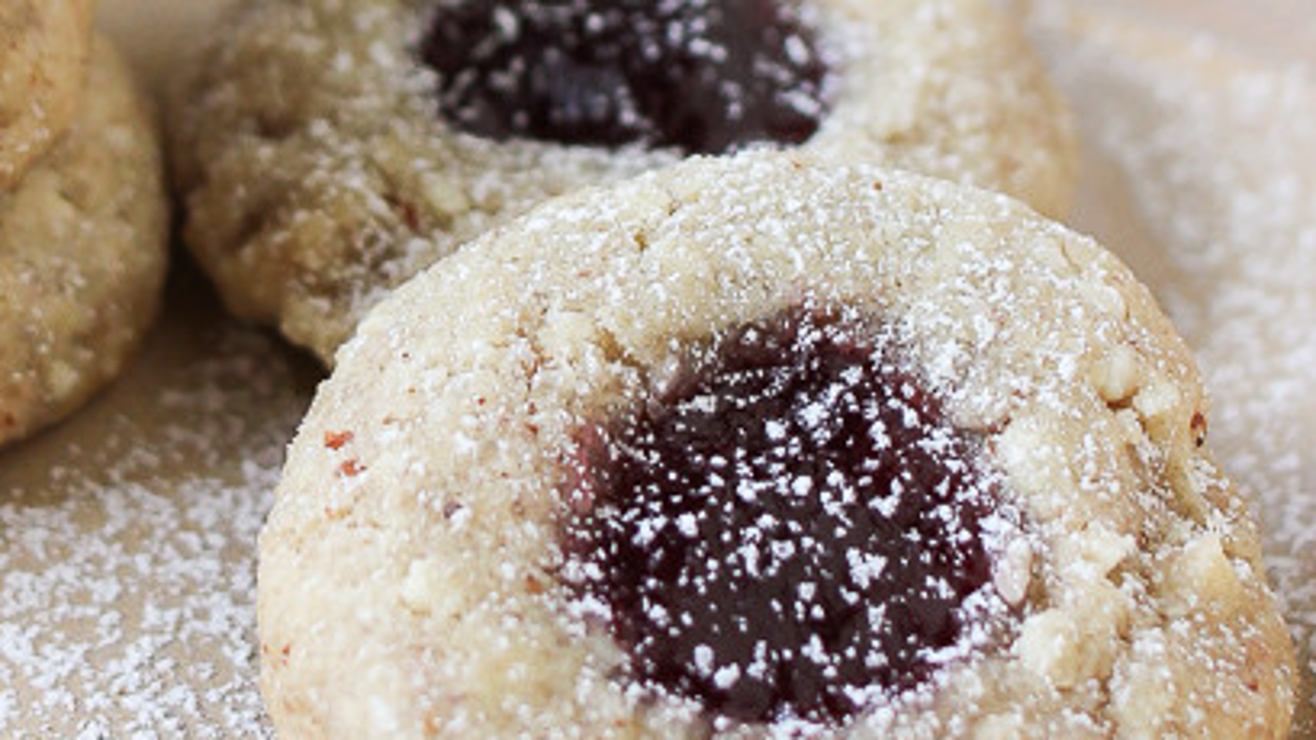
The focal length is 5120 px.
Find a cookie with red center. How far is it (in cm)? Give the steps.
Position in the image: (773, 596)
Edges: (259, 577), (1278, 616)
Size in pixels = sqrt((1278 - 259)^2 + (616 - 577)^2) = 1020 px
True size ≈ 5.1 cm
Distance = focal length * true size / size in pixels = 5120 * 5.1 / 1020 = 25.6 cm
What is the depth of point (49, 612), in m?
0.275
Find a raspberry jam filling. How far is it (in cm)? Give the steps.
Position in the image: (789, 526)
Edges: (564, 526), (1021, 526)
Size in pixels = 1021 - 564 = 457 px
True size ≈ 2.3 cm
Distance = focal length * true size / size in pixels = 5120 * 2.3 / 457 = 25.8 cm
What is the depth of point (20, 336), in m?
0.281
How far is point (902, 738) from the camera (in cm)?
25.1
